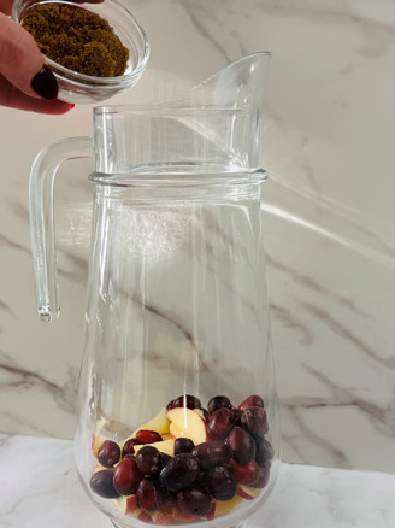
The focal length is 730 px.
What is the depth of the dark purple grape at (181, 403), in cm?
56.7
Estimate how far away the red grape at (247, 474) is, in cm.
56.3
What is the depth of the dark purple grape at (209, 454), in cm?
54.8
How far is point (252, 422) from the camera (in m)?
0.58
